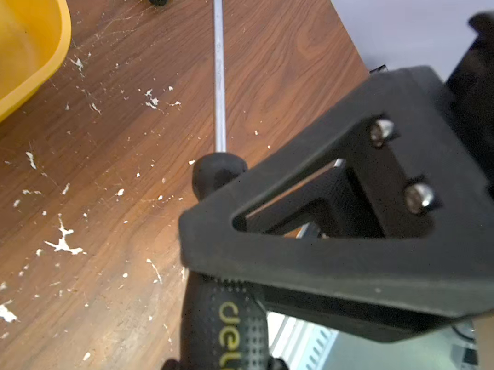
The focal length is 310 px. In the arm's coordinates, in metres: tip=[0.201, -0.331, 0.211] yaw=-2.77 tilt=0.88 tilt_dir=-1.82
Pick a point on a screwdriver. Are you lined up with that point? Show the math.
Screwdriver: pixel (225, 319)
Going straight down, the gripper lands at: (221, 362)
Gap right in the picture ≈ -0.009 m
Gap up in the picture ≈ 0.015 m
Picture right, in the arm's axes = (cos(yaw), sin(yaw)) = (cos(-2.77), sin(-2.77)) = (-0.932, -0.363)
Picture up, in the arm's axes = (-sin(yaw), cos(yaw)) = (0.363, -0.932)
Move = gap right × picture right + gap up × picture up = -0.009 × (-0.932, -0.363) + 0.015 × (0.363, -0.932) = (0.014, -0.011) m
New position = tip + move = (0.201, -0.331) + (0.014, -0.011) = (0.215, -0.342) m
Length of the move = √(0.014² + (-0.011)²) = 0.018 m
Lined up (within 0.02 m)? 0.018 < 0.02, so yes
